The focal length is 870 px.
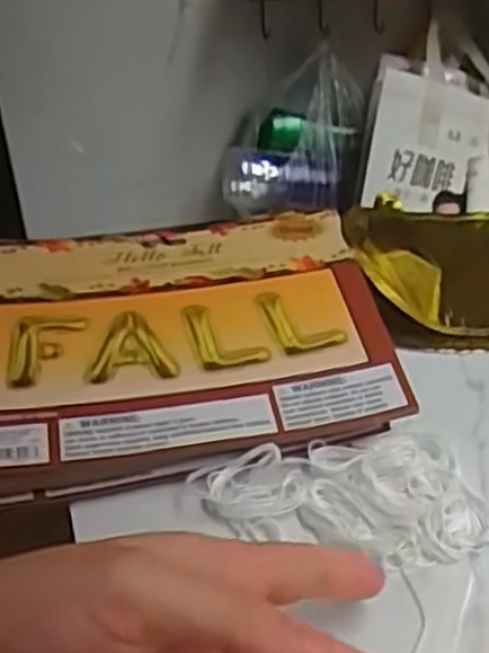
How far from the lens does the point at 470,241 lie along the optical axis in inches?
22.07

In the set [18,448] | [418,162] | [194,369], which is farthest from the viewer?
[418,162]

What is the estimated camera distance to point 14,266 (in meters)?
0.476

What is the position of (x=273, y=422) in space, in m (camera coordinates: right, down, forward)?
(0.013, 0.043, 0.388)

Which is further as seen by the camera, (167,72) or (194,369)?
(167,72)

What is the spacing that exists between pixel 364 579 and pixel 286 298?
6.94 inches

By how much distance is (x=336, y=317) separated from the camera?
437 mm

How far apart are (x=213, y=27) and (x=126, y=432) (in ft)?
2.393

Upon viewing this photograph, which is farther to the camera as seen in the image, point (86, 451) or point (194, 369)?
point (194, 369)

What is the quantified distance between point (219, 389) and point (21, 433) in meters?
0.086

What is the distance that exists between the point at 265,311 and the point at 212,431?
0.266 feet

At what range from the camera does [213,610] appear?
0.759ft

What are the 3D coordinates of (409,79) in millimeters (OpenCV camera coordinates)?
(177, -260, 938)

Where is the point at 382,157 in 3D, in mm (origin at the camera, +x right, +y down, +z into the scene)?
(148, -177, 933)

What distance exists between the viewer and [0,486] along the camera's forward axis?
36.9cm

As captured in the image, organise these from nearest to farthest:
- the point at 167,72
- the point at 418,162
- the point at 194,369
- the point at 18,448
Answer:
the point at 18,448
the point at 194,369
the point at 418,162
the point at 167,72

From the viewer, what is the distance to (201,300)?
0.455 metres

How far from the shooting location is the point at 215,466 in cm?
38.5

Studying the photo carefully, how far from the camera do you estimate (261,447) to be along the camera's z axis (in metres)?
0.383

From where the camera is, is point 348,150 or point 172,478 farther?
point 348,150

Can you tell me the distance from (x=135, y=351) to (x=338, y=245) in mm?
127

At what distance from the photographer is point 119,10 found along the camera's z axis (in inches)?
40.18

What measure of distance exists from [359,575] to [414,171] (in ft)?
2.231
